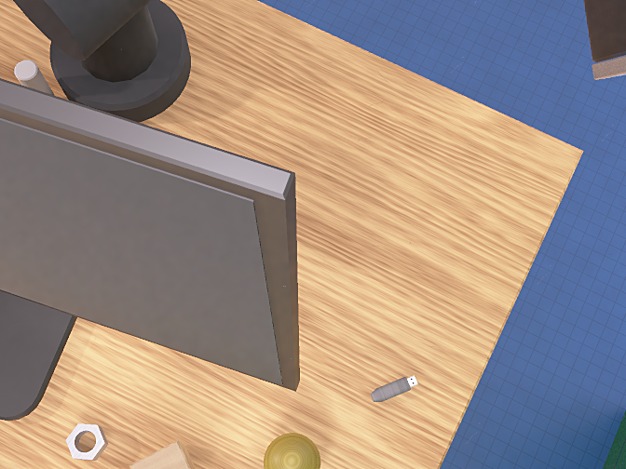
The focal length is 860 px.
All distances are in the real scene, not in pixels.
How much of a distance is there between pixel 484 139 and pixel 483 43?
3.044 feet

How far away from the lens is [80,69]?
0.726 m

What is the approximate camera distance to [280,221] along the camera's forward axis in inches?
9.35

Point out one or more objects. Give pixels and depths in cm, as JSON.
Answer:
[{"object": "nut", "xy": [76, 436], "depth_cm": 65.7}, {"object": "plug", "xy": [393, 389], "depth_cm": 67.3}]

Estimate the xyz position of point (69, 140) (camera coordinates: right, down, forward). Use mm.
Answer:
(-66, -25, 233)

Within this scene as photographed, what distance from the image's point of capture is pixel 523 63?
63.19 inches

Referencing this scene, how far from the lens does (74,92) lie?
0.719 m

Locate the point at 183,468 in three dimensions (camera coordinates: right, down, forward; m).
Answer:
(-0.094, 0.169, 0.624)

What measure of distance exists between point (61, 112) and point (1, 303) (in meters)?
0.505

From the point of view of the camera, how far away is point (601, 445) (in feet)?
4.570

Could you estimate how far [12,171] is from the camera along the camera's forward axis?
282 millimetres

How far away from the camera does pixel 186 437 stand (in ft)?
2.193

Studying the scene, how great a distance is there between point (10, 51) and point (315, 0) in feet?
3.140

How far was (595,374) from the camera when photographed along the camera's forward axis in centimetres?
142.8
